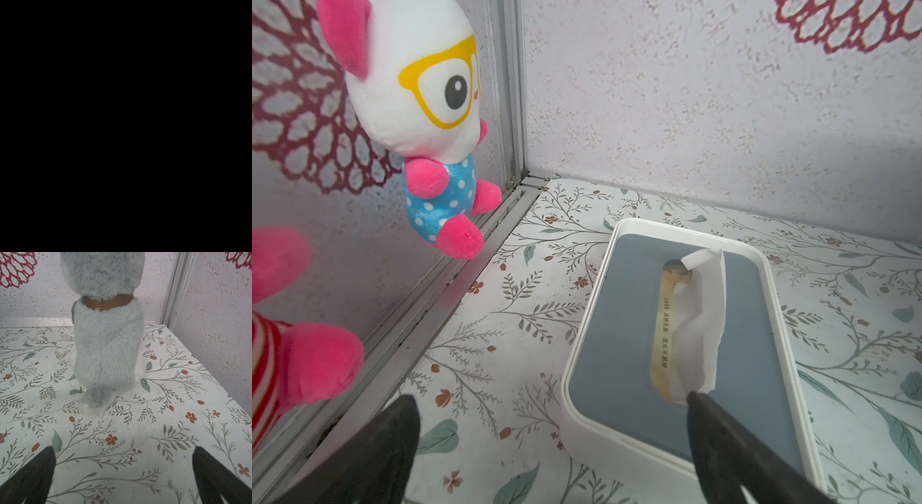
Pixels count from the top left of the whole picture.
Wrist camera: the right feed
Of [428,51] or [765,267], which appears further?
[765,267]

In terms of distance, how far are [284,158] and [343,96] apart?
5.8 cm

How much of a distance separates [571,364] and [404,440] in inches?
3.57

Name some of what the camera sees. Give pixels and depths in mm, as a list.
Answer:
- white tissue box (677, 349): 170 mm

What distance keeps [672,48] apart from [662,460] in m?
0.387

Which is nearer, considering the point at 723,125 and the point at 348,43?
the point at 348,43

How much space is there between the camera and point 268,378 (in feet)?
0.353

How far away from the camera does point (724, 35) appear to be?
0.327 m

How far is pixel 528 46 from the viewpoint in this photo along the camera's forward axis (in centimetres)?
37.9

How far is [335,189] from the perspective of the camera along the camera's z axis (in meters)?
0.201

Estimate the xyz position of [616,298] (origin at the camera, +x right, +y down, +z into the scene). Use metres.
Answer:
(0.018, 0.030, 0.199)

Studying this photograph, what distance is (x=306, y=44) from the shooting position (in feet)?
0.536

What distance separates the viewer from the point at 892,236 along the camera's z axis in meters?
0.407

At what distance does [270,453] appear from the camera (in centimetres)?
15.5

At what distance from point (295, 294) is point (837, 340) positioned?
0.431 metres

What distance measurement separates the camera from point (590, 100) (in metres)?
0.401

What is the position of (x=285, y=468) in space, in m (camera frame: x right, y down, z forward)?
(-0.189, 0.128, 0.159)

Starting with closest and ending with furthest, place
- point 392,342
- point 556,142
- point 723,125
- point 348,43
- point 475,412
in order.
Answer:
point 348,43 → point 475,412 → point 392,342 → point 723,125 → point 556,142
